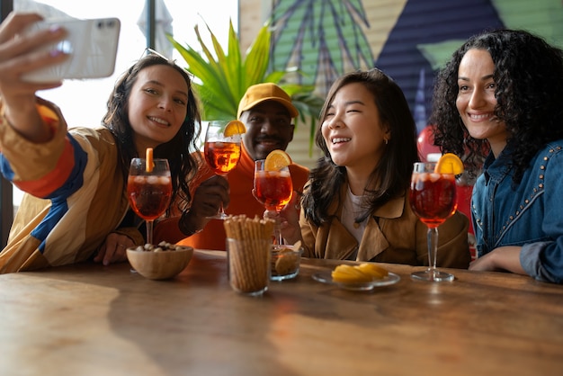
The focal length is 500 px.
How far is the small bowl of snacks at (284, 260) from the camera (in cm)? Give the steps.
Endpoints: (280, 245), (280, 281)
True size ≈ 10.3 cm
Size in pixels = 281 − 245 = 36 px
Distance from the camera = focal length × true size ÷ size in pixels = 500 × 10.3 ÷ 36 = 143.1 cm
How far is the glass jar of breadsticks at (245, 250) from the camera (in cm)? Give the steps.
Endpoints: (247, 216), (247, 294)
True size ≈ 18.6 cm
Size in pixels = 294 − 216 = 78 px
Distance from the camera = focal length × true size ÷ size in pixels = 500 × 18.6 ÷ 78 = 119.2 cm
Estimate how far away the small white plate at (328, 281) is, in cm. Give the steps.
Endpoints: (313, 279), (400, 279)
True size ≈ 22.3 cm
Size in pixels = 400 − 313 = 87 px
Distance from the camera = focal length × true size ÷ size in pixels = 500 × 22.3 ÷ 87 = 128.2 cm
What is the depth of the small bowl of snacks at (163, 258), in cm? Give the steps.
Endpoints: (127, 259), (193, 249)
True size ≈ 18.1 cm
Size in pixels = √((193 − 127)² + (259 − 249)²) = 67 px
Distance from the camera = focal length × true size ÷ size in pixels = 500 × 18.1 ÷ 67 = 135.1 cm
